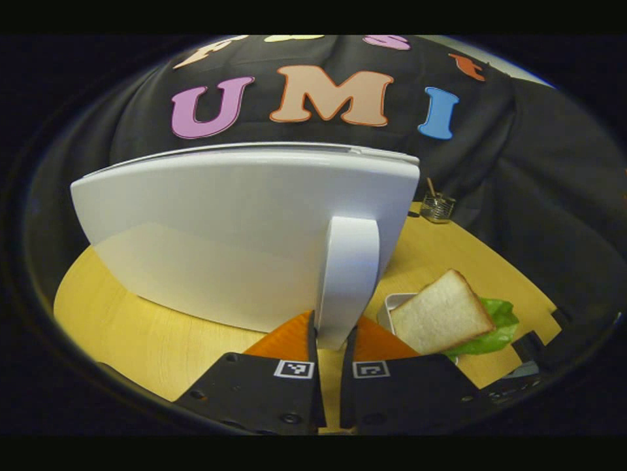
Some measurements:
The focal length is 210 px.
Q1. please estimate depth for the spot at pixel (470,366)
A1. ~6.2 in

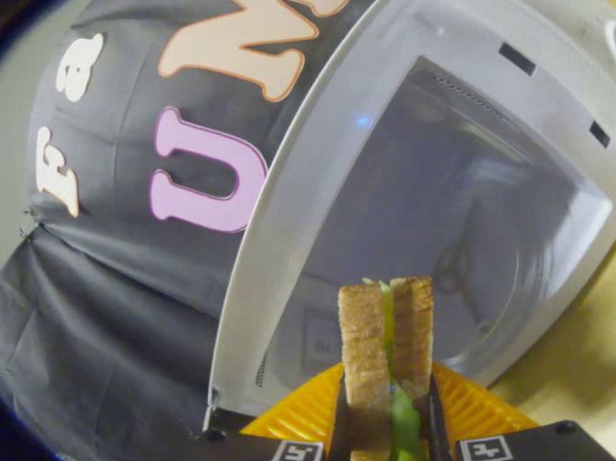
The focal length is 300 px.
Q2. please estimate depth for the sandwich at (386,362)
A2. ~3.9 in

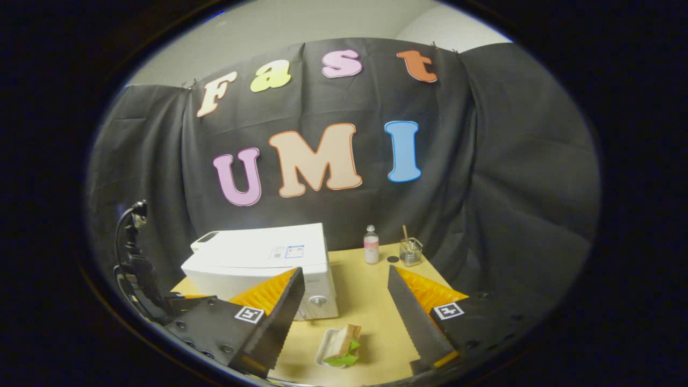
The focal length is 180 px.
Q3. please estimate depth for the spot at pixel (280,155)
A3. ~25.8 in

